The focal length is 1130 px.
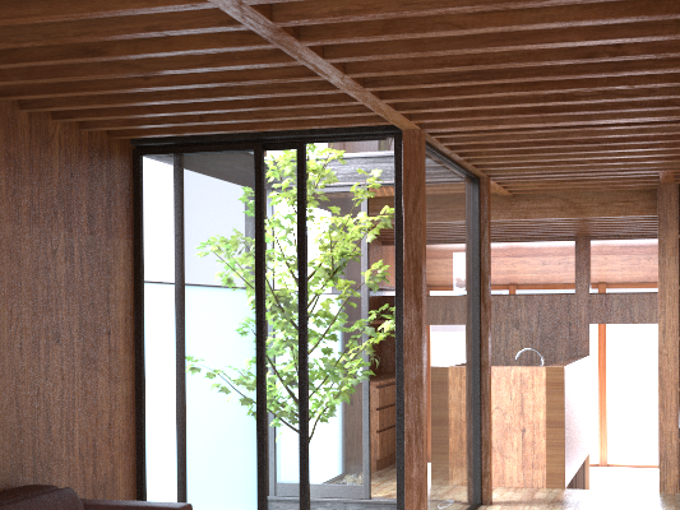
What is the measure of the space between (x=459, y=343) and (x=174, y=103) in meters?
2.72

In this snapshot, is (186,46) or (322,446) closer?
(186,46)

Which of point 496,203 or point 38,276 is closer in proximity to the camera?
point 38,276

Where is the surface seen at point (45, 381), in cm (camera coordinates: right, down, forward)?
(-142, 61, 547)

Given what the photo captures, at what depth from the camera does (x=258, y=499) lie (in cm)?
610

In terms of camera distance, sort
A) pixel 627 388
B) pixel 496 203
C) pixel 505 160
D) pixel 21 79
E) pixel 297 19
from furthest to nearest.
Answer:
1. pixel 627 388
2. pixel 496 203
3. pixel 505 160
4. pixel 21 79
5. pixel 297 19

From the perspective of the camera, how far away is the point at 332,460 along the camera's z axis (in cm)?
816

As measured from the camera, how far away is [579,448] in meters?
9.72

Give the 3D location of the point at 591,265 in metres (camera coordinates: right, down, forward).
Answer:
(2.46, 0.11, 11.01)

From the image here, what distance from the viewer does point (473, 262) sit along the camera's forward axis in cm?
781

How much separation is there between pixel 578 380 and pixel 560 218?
1.54 metres

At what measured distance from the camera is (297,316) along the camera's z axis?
6135 millimetres

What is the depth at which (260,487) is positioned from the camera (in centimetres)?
610

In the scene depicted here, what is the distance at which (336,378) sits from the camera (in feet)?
22.8

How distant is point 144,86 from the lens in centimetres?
487

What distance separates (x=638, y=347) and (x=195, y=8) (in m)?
10.2

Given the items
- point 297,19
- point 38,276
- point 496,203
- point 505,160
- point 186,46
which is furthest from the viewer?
point 496,203

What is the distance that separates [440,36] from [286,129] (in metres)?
1.82

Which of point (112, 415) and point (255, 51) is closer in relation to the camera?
point (255, 51)

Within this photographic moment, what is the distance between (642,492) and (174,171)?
4.31 metres

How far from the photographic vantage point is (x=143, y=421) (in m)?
6.33

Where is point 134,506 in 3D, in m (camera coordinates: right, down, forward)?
(-0.93, 1.14, 5.09)

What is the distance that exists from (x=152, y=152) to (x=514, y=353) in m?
5.69
